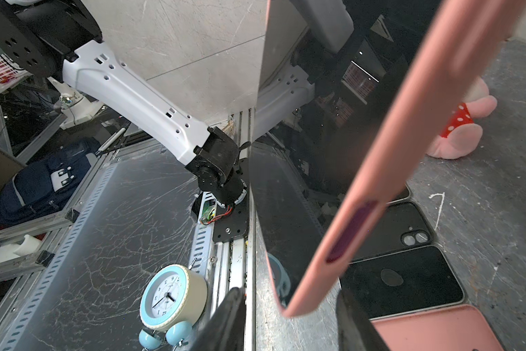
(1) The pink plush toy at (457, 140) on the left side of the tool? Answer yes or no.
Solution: No.
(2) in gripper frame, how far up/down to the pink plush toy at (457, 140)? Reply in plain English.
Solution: The up/down move of the end effector in its own frame that lines it up with the pink plush toy at (457, 140) is 4.4 cm down.
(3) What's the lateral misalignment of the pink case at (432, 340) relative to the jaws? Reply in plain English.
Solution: In the left-right direction, the pink case at (432, 340) is displaced from the claw by 16.4 cm to the right.
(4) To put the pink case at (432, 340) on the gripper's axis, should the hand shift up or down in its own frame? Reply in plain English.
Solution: To aim directly at the pink case at (432, 340), the end effector must shift, in its own frame, down.
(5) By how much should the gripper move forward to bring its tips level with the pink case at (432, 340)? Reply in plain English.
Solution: Only counting the approach direction, the pink case at (432, 340) is forward of the fingertip plane by 9.5 cm.
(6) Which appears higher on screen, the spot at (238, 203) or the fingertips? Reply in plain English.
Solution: The spot at (238, 203) is higher in the image.
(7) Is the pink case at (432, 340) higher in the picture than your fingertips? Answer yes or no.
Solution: No.
